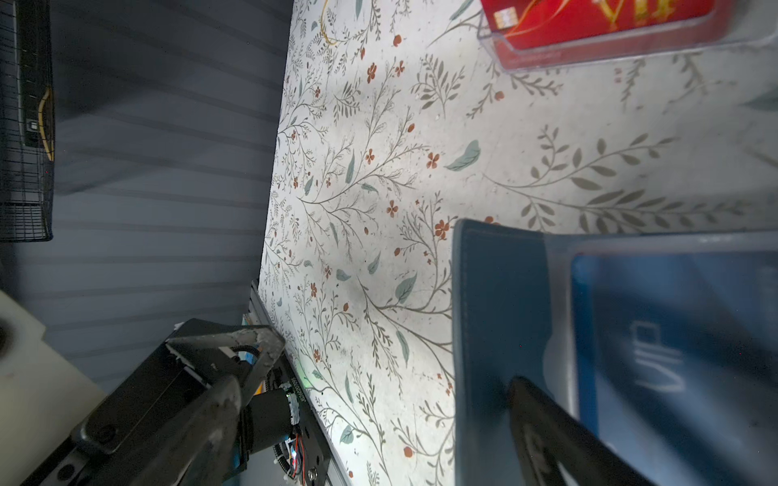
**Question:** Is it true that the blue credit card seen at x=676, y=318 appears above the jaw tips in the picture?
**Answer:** yes

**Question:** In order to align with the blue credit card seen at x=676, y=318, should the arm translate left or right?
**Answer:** right

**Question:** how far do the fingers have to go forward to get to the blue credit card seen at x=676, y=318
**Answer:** 1 centimeter

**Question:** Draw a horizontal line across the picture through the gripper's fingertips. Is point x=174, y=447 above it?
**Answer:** no

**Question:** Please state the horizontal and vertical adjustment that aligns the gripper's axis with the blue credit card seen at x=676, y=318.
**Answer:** right: 10.8 cm, then up: 2.0 cm

